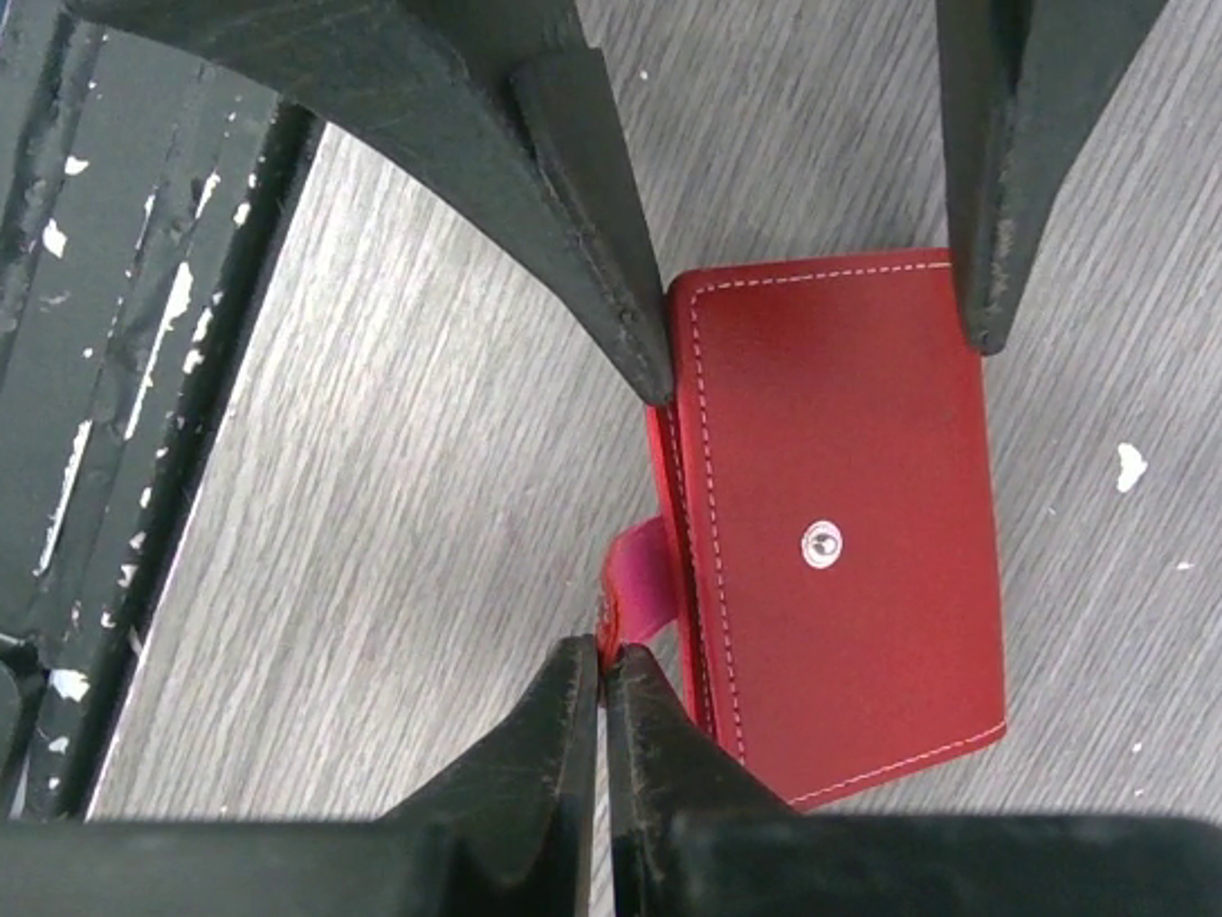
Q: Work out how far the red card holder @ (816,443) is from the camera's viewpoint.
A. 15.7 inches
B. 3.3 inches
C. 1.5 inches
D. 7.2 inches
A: D
